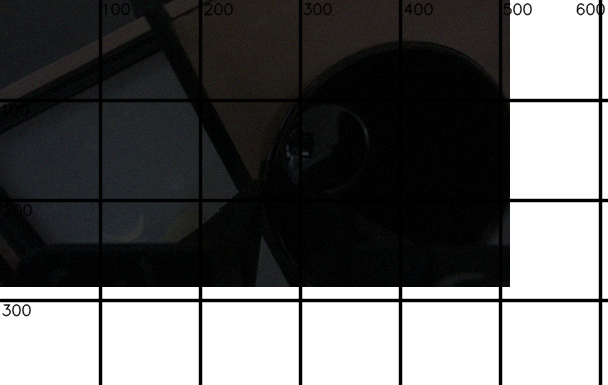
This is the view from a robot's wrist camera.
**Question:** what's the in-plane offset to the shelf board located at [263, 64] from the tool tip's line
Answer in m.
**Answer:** 0.006 to the left, then 0.047 up

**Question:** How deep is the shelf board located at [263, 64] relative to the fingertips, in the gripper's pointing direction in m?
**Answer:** 0.097

